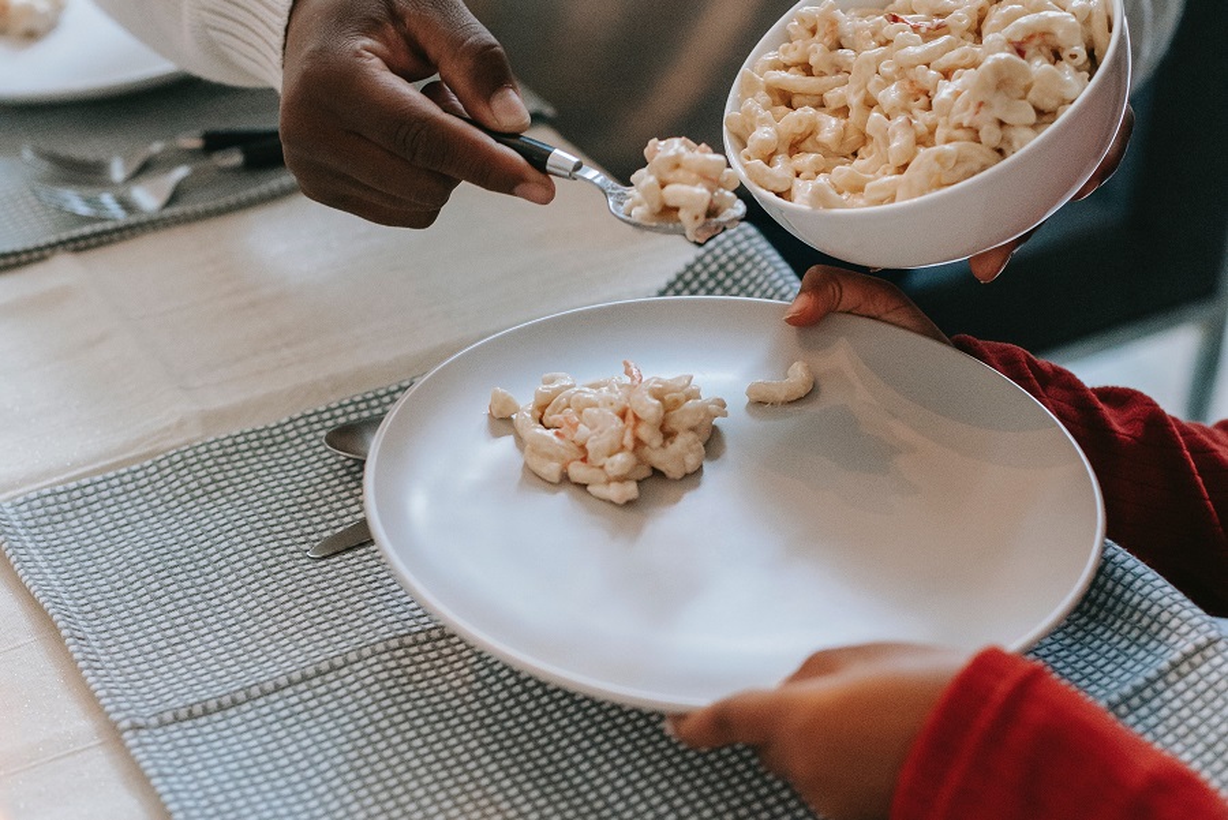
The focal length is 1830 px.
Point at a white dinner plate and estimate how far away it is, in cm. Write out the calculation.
Position in the image: (757, 510)
Edge pixels: (370, 510), (1101, 505)
Size in pixels = √((1101 − 370)² + (510 − 505)²) = 731 px
Real size ≈ 28.5 cm
Distance = focal length × real size / size in pixels = 1830 × 28.5 / 731 = 71.3 cm
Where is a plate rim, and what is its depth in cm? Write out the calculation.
Position in the image: (636, 693)
Edge pixels: (374, 540), (1100, 497)
Size in pixels = √((1100 − 374)² + (540 − 497)²) = 727 px
Real size ≈ 25.4 cm
Distance = focal length × real size / size in pixels = 1830 × 25.4 / 727 = 63.9 cm
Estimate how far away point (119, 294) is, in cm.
96.9
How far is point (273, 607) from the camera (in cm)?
73.8
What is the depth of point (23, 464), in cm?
84.1
